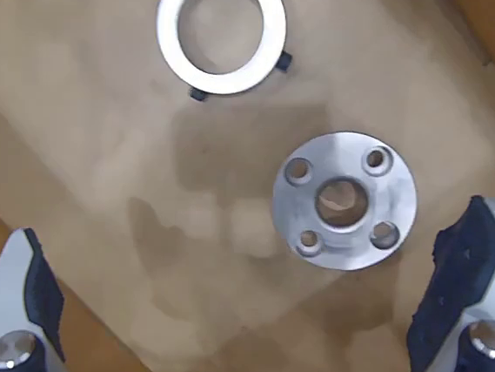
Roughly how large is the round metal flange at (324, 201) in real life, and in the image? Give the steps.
Actual size ~ 5.6 cm
Edges: (273, 201), (416, 201)
Apparent size = 416 - 273 = 143 px
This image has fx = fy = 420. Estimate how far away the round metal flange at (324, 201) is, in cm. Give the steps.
Distance = focal length * actual size / apparent size = 420 * 5.6 / 143 = 16.4 cm
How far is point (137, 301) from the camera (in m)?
0.214
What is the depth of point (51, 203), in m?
0.205
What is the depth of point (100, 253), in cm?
20.9
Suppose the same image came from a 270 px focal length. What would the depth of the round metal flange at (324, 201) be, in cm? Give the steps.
Distance = focal length * actual size / apparent size = 270 * 5.6 / 143 = 10.6 cm
